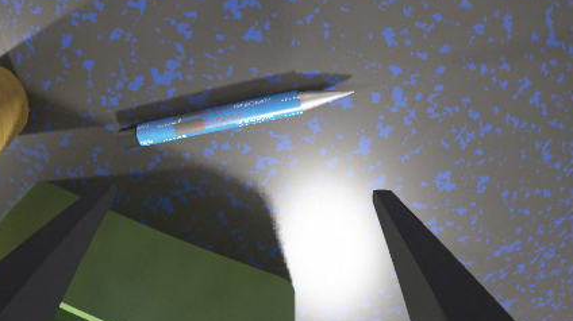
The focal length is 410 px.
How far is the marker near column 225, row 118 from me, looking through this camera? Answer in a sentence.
Measured from the camera, the marker near column 225, row 118 is 21.3 centimetres away.
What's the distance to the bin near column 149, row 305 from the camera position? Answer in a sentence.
Along the camera's viewing axis, the bin near column 149, row 305 is 21.0 centimetres out.
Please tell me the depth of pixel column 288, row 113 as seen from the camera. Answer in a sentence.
Along the camera's viewing axis, pixel column 288, row 113 is 21.3 centimetres out.
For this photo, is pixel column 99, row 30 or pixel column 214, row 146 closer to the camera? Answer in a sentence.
Of pixel column 99, row 30 and pixel column 214, row 146, nearest the camera position is pixel column 99, row 30.
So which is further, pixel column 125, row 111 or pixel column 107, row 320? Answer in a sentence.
Checking pixel column 125, row 111 against pixel column 107, row 320, the farther from the camera turns out to be pixel column 125, row 111.
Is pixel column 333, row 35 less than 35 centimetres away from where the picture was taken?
yes
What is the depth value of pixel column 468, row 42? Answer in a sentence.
Seen from the camera, pixel column 468, row 42 lies at a depth of 20.5 centimetres.
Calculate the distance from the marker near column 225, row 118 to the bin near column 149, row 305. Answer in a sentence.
Between the marker near column 225, row 118 and the bin near column 149, row 305, the distance is 11.1 centimetres.
